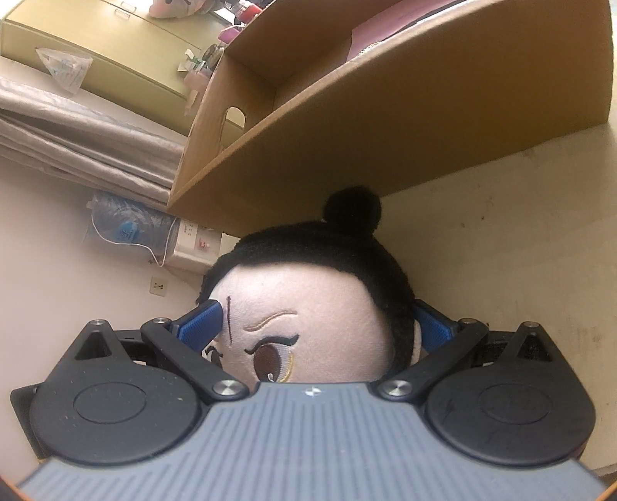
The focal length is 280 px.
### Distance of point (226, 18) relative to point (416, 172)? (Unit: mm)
1886 mm

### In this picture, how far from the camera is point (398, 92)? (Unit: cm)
13.7 cm

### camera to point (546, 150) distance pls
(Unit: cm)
14.1 cm

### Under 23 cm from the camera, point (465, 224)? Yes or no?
yes

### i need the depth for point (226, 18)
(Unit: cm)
139.2 cm

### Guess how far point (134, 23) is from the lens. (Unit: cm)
93.1 cm

